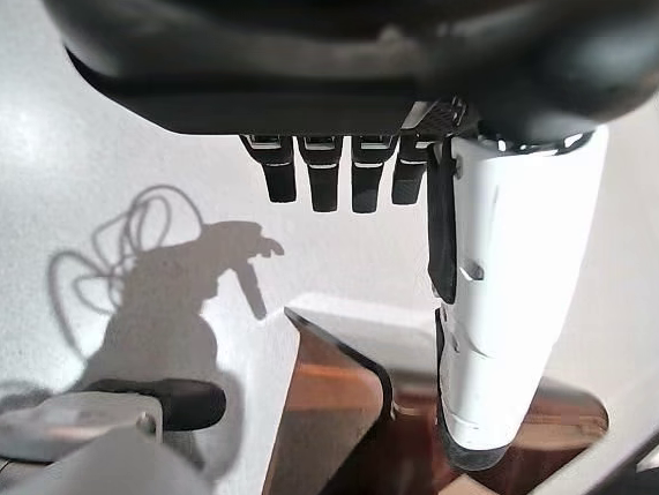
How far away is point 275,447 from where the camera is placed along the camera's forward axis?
1.919ft

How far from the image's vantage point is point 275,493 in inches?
22.59

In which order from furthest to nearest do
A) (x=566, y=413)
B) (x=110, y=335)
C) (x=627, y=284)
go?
1. (x=627, y=284)
2. (x=110, y=335)
3. (x=566, y=413)

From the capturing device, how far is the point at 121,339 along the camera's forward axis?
53.5cm

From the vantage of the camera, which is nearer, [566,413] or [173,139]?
[566,413]

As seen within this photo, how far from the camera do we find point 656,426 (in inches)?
35.33

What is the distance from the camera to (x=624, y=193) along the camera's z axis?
0.99 metres

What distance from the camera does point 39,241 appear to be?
0.52 m

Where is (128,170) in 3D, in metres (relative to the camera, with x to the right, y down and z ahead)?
(-0.299, -0.116, 0.571)

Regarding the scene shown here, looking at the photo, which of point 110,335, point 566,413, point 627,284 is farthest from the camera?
point 627,284

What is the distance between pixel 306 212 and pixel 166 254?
0.23 metres

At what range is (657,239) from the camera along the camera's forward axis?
1.01 meters

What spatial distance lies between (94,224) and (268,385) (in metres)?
0.35

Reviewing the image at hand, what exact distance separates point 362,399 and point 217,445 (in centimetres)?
23.1

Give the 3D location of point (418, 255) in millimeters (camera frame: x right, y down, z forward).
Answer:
(175, 15, 728)

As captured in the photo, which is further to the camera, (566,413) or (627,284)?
(627,284)

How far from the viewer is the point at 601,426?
372mm

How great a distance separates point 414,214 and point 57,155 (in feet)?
1.94

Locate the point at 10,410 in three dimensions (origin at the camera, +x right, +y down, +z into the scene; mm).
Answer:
(-387, 198, 481)

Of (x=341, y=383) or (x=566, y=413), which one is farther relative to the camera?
(x=341, y=383)

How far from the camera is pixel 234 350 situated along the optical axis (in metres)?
0.58

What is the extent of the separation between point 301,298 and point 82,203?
347mm

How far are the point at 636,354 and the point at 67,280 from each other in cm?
121.0
